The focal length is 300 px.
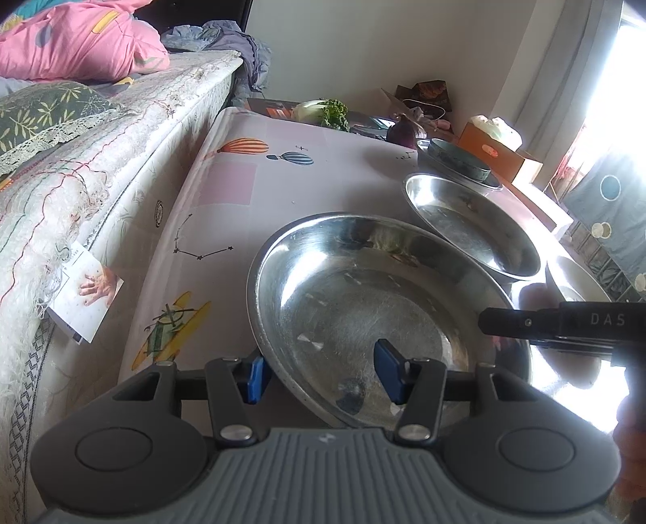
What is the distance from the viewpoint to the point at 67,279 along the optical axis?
14.4cm

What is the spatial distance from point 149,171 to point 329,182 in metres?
0.249

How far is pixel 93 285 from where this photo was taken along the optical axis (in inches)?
6.42

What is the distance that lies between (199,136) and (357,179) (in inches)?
21.45

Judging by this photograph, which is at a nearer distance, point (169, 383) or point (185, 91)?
point (169, 383)

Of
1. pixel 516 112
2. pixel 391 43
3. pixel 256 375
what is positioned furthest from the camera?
pixel 391 43

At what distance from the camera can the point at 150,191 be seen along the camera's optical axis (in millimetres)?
368

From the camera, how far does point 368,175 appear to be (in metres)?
0.393

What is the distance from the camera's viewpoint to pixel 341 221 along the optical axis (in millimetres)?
207

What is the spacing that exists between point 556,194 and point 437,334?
291.8cm

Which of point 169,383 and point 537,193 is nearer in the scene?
point 169,383

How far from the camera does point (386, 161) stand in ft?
1.503

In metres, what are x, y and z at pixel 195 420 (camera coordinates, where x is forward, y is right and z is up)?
(0.130, -0.066, -0.074)

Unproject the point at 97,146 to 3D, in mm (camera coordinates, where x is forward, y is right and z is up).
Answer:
(179, -189, 107)

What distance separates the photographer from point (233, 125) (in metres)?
0.435

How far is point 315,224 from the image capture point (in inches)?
7.77

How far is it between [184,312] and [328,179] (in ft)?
0.798

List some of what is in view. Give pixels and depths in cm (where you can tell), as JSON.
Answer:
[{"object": "orange box", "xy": [497, 154], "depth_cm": 97.1}, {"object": "lace cover", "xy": [100, 194]}, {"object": "steel plate", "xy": [363, 298], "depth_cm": 19.9}, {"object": "onion", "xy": [406, 133], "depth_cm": 63.1}]
